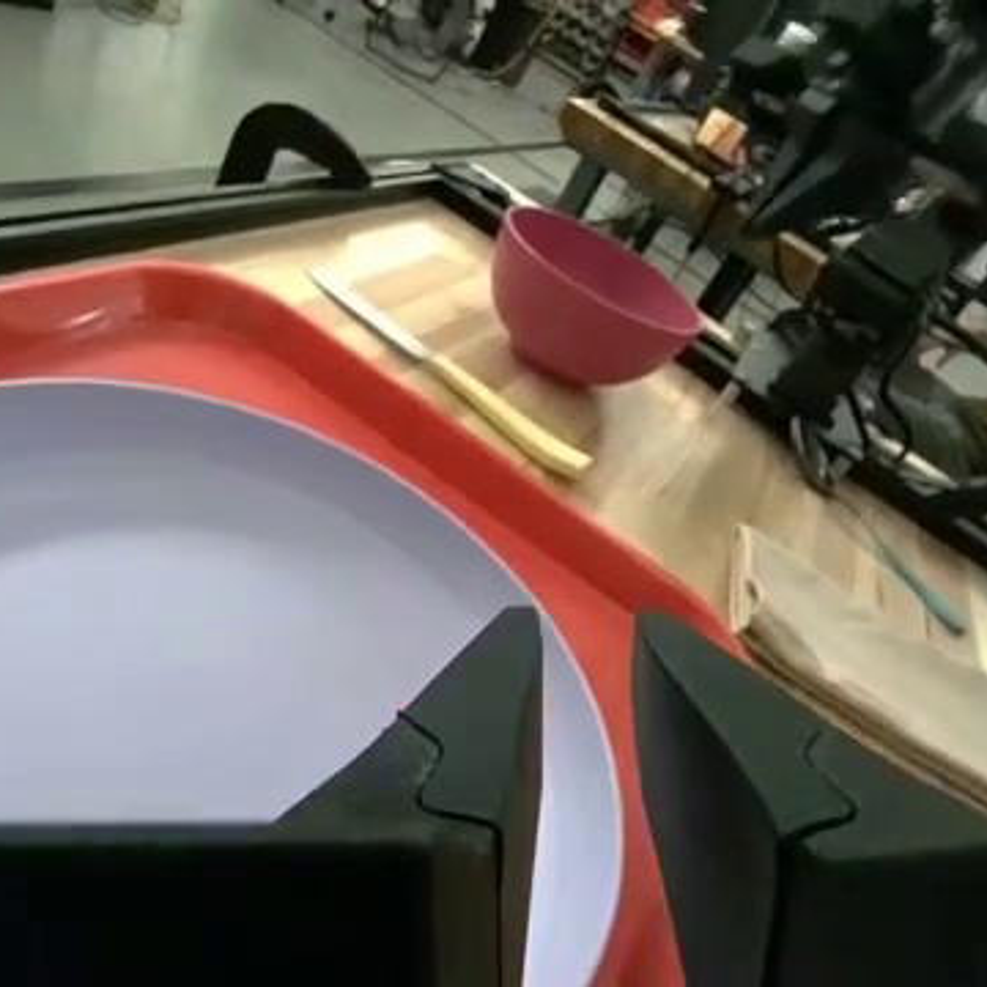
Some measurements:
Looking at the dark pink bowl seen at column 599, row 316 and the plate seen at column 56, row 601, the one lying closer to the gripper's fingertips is the plate.
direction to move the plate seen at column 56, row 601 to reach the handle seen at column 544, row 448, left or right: right
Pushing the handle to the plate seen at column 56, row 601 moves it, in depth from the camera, closer
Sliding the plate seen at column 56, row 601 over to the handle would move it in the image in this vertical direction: up.
